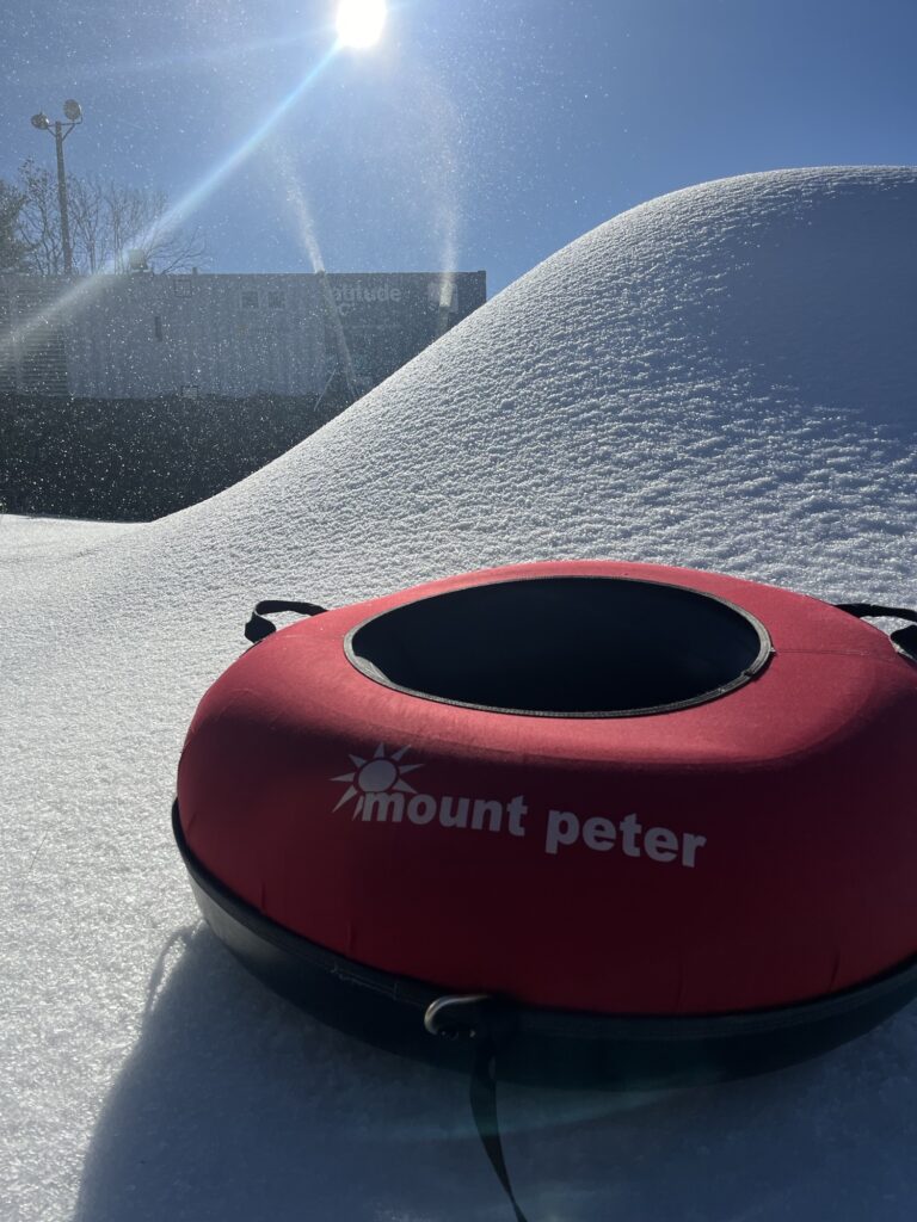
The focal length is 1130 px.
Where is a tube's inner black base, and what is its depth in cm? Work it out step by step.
Location: (562, 647)
Opposite edges: (346, 647), (768, 647)
Apparent size = 768 − 346 = 422 px
True size ≈ 45.0 cm
Depth = focal length × true size / apparent size = 1130 × 45.0 / 422 = 120.5 cm
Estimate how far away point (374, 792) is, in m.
0.799
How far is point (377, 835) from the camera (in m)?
0.785
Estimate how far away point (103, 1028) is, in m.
0.910
